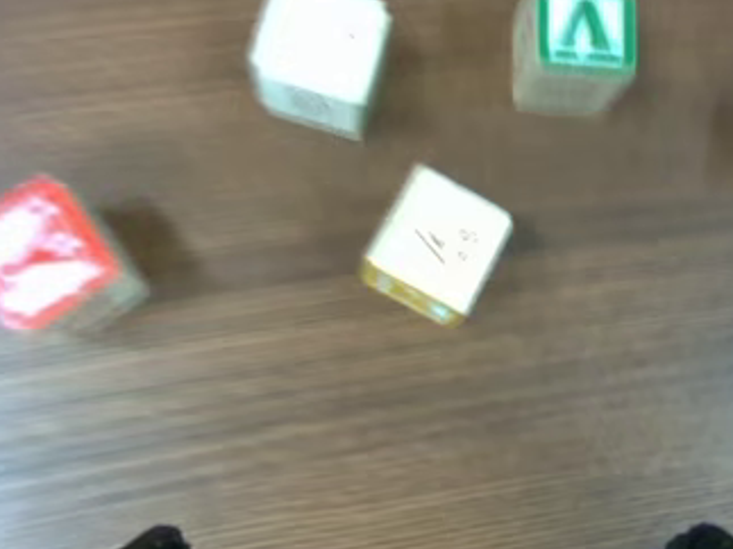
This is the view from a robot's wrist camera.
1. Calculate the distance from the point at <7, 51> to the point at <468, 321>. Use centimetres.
16.2 centimetres
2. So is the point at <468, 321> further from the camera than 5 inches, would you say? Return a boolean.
True
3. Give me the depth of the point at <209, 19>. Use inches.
9.5 inches
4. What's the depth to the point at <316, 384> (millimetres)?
218 millimetres
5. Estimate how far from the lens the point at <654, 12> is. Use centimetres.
24.6 centimetres
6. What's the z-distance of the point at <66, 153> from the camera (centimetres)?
23.0 centimetres
